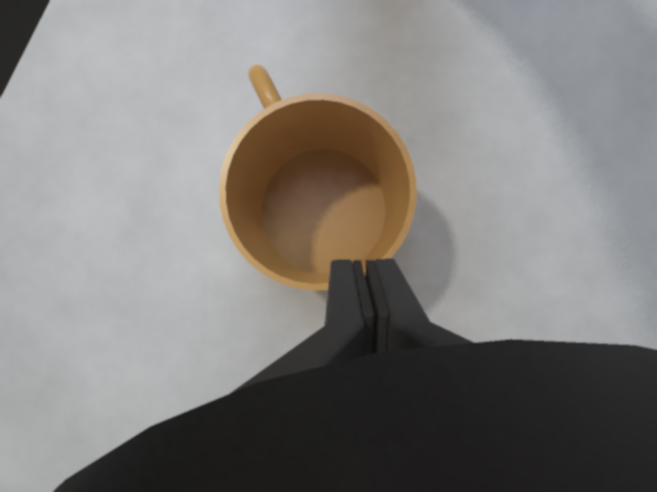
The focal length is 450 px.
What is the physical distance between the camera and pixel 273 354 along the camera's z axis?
0.303 metres

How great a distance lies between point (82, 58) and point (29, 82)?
40mm

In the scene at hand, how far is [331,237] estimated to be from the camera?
0.299 metres

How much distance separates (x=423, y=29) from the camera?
304 millimetres

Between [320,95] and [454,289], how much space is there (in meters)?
0.165

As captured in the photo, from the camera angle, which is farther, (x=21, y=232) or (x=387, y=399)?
(x=21, y=232)

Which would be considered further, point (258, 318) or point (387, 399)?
point (258, 318)

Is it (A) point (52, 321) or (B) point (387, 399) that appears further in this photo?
(A) point (52, 321)

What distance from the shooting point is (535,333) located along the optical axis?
0.301m

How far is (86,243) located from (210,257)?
3.38 inches

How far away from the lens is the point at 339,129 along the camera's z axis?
24.7 cm

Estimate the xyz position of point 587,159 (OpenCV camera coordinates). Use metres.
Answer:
(0.175, -0.058, 0.302)

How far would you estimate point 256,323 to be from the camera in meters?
0.304

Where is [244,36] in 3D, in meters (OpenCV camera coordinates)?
(-0.057, -0.144, 0.306)

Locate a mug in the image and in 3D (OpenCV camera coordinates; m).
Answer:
(314, 186), at (-0.009, -0.040, 0.300)

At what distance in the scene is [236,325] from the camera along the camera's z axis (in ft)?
0.997

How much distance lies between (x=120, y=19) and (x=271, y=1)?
0.105 metres

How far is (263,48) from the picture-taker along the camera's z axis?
306 millimetres
